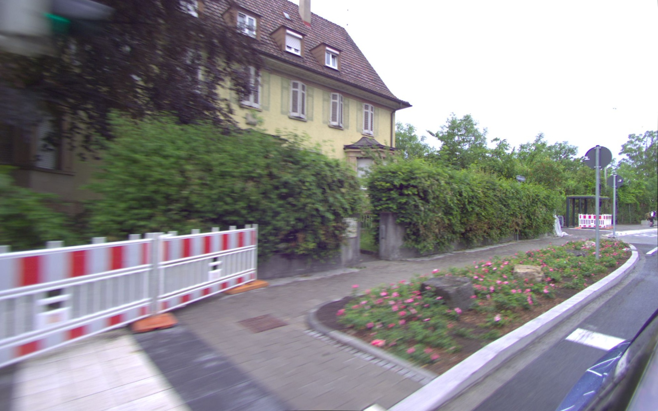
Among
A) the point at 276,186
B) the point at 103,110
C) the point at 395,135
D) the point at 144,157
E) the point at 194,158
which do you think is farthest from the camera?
the point at 395,135

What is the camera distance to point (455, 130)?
865 inches

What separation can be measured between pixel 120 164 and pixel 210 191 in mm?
1281

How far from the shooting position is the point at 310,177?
22.2ft

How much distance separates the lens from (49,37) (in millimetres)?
1649

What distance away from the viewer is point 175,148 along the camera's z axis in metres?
5.39

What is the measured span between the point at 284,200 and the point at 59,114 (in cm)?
624

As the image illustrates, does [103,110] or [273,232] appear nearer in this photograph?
[273,232]

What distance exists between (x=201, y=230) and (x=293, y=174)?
6.95 ft

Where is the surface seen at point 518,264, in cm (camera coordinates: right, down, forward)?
(418, 130, 733)

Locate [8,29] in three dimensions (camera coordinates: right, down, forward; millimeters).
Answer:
(-1437, -755, 1547)

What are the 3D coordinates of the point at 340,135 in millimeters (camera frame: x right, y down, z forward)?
(840, -3304, 17716)

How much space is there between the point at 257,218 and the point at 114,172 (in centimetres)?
231

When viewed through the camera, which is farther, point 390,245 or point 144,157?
point 390,245

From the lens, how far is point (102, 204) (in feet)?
15.1

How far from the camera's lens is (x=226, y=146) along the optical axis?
5.63 metres

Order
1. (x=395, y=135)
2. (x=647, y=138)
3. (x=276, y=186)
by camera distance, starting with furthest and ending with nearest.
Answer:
(x=647, y=138)
(x=395, y=135)
(x=276, y=186)

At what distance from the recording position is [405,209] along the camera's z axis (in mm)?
9476

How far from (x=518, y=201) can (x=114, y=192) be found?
46.6ft

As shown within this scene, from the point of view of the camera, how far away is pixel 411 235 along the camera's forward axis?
9.62 metres

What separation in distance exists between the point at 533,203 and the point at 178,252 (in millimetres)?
15641

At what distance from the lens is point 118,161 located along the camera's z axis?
4556mm

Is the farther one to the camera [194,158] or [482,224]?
[482,224]
